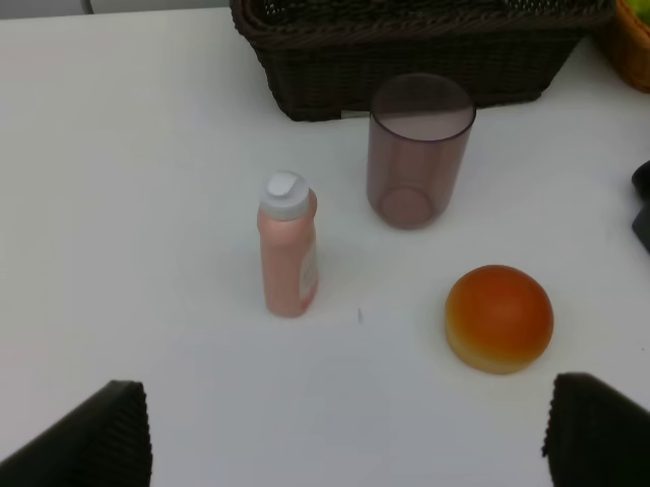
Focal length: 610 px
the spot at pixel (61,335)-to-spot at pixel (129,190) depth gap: 3.0 in.
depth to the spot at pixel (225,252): 17.7 in.
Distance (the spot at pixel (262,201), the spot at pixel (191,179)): 6.8 in.
